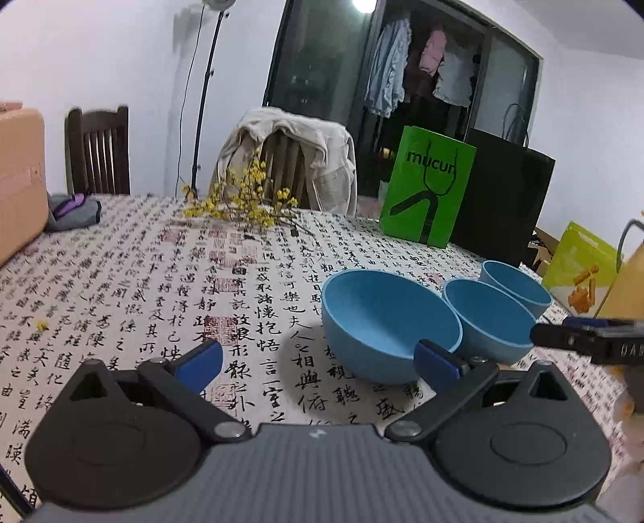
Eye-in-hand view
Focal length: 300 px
Give me the range from the camera to pixel (285, 421). -> 23.5 cm
Out of pixel (205, 332) and pixel (437, 49), which is closer in? -> Pixel (205, 332)
Depth estimate for pixel (273, 279), please. -> 44.3 cm
